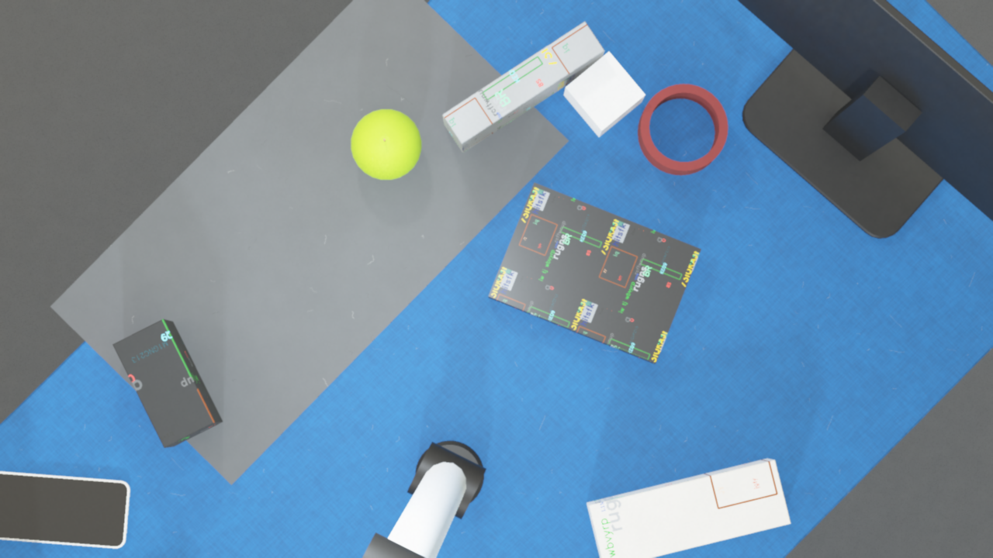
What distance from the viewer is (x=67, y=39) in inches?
132.06

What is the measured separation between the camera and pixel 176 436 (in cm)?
236.4

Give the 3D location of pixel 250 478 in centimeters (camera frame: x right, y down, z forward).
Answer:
(-27.0, 21.9, 243.8)

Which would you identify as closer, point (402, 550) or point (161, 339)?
point (402, 550)

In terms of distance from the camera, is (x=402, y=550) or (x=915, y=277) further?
(x=915, y=277)

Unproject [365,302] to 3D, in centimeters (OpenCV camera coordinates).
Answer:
(-14.4, 2.6, 244.8)

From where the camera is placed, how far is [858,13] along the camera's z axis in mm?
2056

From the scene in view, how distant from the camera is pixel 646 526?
236.8 cm

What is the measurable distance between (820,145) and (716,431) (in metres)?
0.335

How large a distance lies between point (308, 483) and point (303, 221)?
0.288 meters

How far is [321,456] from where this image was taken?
2.440 meters

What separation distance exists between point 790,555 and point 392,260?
3.650 feet

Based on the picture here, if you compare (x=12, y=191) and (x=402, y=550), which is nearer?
(x=402, y=550)

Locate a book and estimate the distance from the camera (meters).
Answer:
(594, 273), 2.422 meters

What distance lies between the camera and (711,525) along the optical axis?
93.25 inches

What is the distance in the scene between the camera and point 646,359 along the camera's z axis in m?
2.417

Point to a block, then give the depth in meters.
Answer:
(603, 94), 2.401 meters

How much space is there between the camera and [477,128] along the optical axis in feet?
7.777

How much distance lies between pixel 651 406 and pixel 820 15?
0.506m
